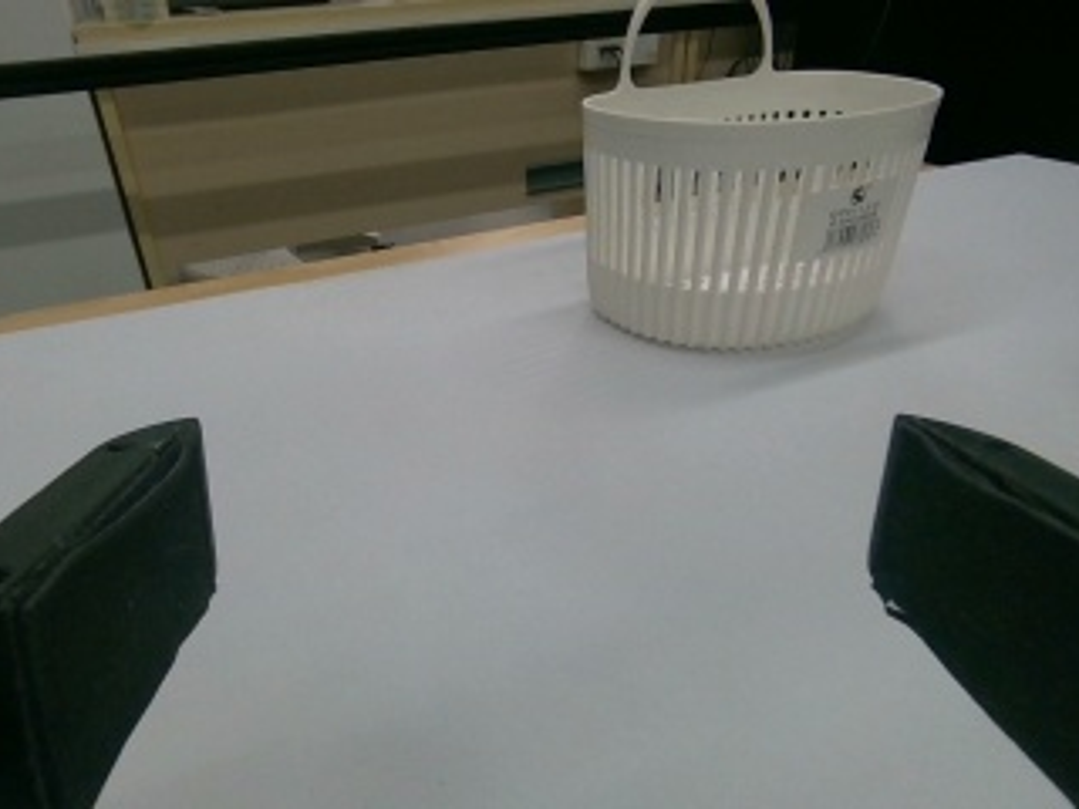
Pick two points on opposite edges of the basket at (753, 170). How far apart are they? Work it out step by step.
True size ≈ 14.3 cm
Opposite edges: (586, 134), (899, 227)
Size in pixels = √((899 - 586)² + (227 - 134)²) = 327 px
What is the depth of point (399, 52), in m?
1.084
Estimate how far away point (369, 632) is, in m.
0.199
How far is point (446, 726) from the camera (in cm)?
17.2
